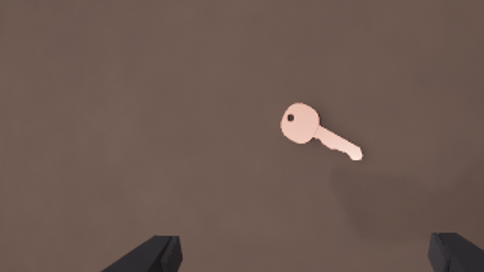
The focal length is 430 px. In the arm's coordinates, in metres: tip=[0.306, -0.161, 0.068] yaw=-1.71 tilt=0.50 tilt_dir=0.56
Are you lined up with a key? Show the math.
Key: at (312, 129)
Spot straight below the gripper: (366, 210)
Gap right in the picture ~ -0.026 m
Gap up in the picture ~ 0.041 m
Picture right, in the arm's axes = (cos(yaw), sin(yaw)) = (cos(-1.71), sin(-1.71)) = (-0.139, -0.990)
Picture up, in the arm's axes = (-sin(yaw), cos(yaw)) = (0.990, -0.139)
Move = gap right * picture right + gap up * picture up = -0.026 * (-0.139, -0.990) + 0.041 * (0.990, -0.139) = (0.044, 0.020) m
Target = tip + move = (0.306, -0.161) + (0.044, 0.020) = (0.350, -0.141) m
Distance to move = sqrt(0.044**2 + 0.020**2) = 0.048 m
Lined up (within 0.02 m)? 0.048 >= 0.02, so no
